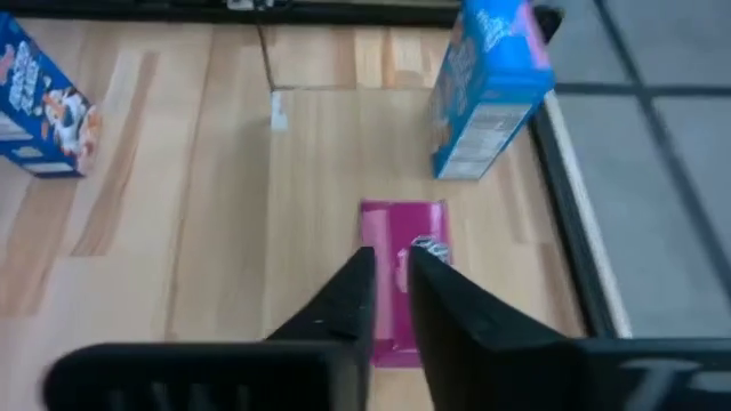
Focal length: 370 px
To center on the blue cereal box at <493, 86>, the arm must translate right.
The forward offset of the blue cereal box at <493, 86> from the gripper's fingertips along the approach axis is 131mm.
